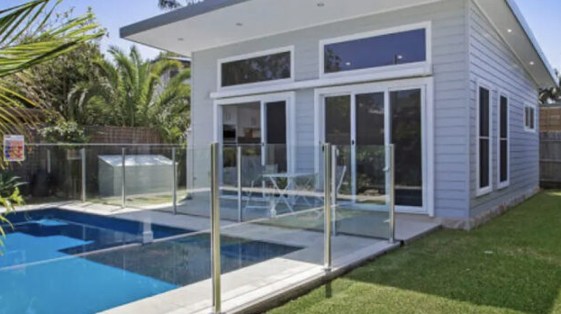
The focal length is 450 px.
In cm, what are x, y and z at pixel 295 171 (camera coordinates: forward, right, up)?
(521, 19, -17)

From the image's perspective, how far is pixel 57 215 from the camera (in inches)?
217

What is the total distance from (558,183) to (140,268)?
12.0m

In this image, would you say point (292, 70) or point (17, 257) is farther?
point (292, 70)

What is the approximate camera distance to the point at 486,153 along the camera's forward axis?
22.8 ft

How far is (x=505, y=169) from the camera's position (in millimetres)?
8135

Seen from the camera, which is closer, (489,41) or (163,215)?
(163,215)

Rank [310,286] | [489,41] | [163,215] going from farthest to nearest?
1. [489,41]
2. [163,215]
3. [310,286]

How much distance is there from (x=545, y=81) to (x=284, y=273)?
11.4 metres

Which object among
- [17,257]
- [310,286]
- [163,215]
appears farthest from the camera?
[163,215]

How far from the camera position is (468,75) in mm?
5961

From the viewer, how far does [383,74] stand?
659 centimetres

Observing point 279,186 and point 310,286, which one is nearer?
point 310,286

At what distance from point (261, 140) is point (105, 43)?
34.3 feet

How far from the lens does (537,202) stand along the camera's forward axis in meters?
9.12

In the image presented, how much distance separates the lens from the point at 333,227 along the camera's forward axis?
523 centimetres

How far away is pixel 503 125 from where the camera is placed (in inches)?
320

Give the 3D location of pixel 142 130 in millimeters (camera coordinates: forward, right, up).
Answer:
(13493, -3893, 770)

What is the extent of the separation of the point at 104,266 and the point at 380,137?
4075 mm

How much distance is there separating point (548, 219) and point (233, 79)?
19.9 feet

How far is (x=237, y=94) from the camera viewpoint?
28.0ft

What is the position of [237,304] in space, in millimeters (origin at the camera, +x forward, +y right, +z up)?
(3369, -308, -1090)

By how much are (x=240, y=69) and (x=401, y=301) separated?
6147 mm
